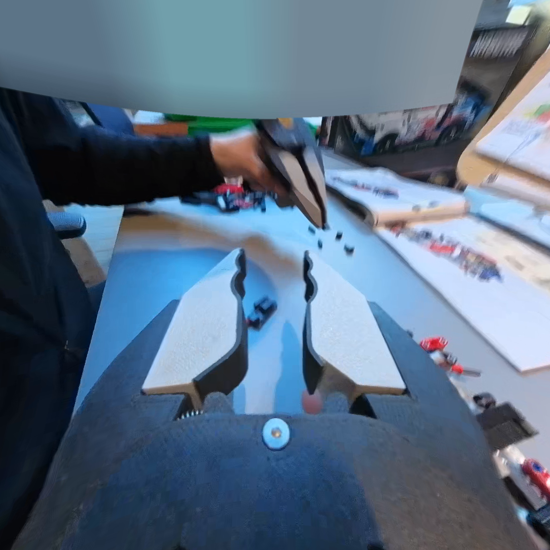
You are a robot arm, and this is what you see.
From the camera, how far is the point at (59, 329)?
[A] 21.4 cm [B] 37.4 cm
[A]
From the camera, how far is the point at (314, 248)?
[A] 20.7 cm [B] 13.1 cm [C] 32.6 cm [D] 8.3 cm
[C]
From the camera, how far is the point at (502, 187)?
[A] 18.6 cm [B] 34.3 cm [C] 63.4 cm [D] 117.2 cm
[B]
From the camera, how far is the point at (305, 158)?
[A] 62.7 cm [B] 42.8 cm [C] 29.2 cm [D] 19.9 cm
[C]
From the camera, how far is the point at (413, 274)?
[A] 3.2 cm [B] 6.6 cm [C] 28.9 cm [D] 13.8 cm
[C]
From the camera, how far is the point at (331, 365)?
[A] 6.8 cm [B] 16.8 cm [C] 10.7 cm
[A]
